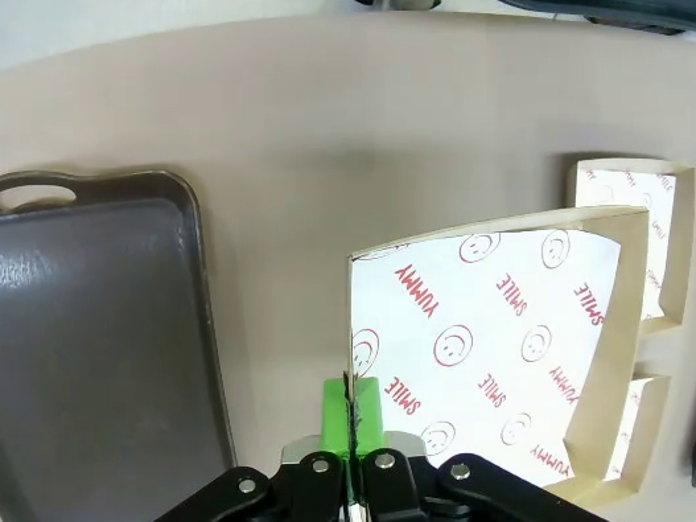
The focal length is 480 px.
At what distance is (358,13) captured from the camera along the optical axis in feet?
1.04

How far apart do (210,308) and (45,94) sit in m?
0.22

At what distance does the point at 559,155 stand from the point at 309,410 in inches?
11.28

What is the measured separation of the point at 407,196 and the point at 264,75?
136mm

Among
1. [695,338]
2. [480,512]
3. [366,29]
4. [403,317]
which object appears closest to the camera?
[480,512]

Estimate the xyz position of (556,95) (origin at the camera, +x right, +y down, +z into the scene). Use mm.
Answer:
(165, -130, 338)

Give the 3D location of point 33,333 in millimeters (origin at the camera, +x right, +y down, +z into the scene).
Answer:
(-267, 62, 343)

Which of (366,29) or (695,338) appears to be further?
(695,338)

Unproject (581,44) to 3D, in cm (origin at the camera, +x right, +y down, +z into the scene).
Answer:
(19.1, -17.7, 33.1)

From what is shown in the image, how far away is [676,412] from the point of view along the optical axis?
41.1 cm

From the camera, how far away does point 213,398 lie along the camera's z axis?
0.36 m

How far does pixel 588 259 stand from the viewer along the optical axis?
0.557ft

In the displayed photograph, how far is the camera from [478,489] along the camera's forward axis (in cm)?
9.1

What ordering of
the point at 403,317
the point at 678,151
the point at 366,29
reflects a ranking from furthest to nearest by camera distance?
the point at 678,151, the point at 366,29, the point at 403,317

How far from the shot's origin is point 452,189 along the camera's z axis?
0.35 metres

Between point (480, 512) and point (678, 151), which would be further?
point (678, 151)

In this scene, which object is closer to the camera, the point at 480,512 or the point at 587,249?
the point at 480,512

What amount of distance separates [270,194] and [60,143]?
0.575ft

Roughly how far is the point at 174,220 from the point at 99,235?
64 millimetres

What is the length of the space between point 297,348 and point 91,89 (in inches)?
10.15

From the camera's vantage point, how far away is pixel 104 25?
1029 millimetres

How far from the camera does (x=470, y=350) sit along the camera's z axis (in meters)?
0.16

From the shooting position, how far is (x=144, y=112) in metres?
0.32
